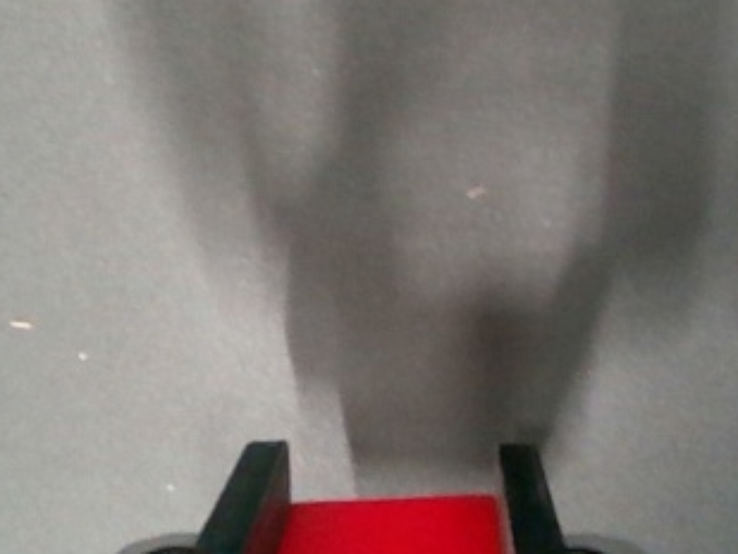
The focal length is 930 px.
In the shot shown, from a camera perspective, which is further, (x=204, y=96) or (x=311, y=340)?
(x=311, y=340)

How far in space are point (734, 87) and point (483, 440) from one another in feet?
0.26

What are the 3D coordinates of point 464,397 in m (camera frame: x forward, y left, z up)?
(0.172, -0.018, -0.022)

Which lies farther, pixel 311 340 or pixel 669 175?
pixel 311 340

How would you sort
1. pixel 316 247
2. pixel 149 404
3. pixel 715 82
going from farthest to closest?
pixel 149 404 > pixel 316 247 > pixel 715 82

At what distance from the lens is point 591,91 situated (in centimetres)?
14.1

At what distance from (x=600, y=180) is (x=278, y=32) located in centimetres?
5.7

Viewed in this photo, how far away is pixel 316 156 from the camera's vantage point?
0.15m

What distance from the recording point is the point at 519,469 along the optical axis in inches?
5.90

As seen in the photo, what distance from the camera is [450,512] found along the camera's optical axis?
151mm

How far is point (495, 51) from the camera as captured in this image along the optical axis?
139mm

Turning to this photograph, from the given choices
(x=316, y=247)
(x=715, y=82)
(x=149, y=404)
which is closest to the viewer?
(x=715, y=82)

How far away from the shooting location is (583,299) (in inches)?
6.27

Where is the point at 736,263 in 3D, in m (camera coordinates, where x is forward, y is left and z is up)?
(0.152, -0.062, 0.002)

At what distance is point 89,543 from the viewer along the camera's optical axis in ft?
0.66

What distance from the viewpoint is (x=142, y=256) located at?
0.544 ft

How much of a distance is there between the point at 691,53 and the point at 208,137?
0.08 m

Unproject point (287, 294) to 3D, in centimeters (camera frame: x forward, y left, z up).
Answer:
(16.6, 1.4, -0.3)

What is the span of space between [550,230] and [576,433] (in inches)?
1.68

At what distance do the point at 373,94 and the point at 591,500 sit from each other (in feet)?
0.30

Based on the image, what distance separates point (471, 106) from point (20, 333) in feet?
0.31

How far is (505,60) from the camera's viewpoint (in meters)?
0.14

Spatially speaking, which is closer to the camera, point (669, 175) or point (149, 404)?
point (669, 175)
